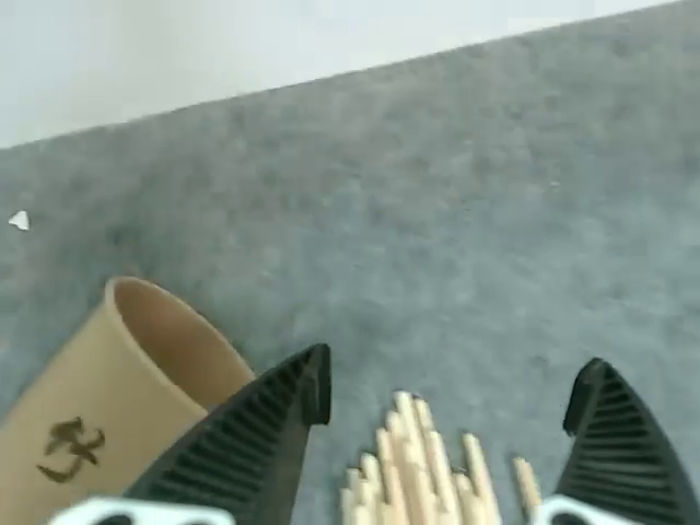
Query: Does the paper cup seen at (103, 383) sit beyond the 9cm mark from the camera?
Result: yes
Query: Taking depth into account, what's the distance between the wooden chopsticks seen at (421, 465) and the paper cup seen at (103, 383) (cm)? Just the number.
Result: 11.0
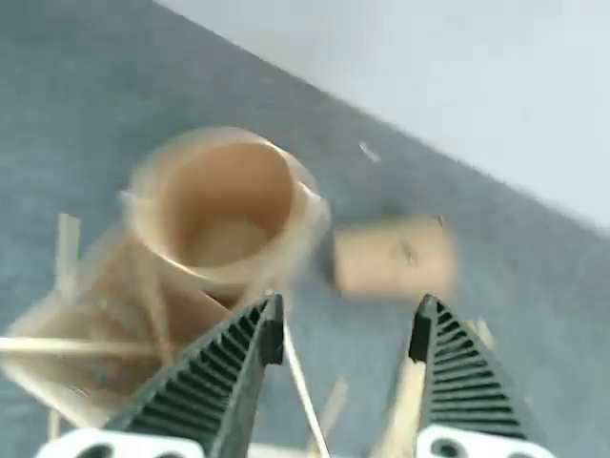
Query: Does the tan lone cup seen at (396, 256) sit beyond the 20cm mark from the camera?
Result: yes
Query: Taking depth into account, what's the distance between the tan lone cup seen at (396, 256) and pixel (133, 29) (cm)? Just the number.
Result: 39.7
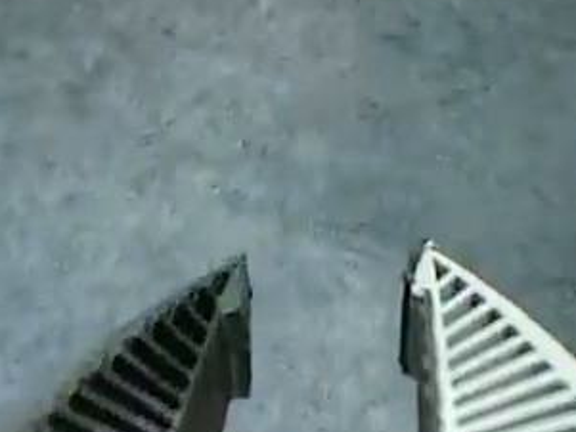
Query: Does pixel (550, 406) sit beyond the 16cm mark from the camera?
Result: no
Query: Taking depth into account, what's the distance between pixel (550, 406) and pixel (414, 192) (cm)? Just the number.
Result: 20.5
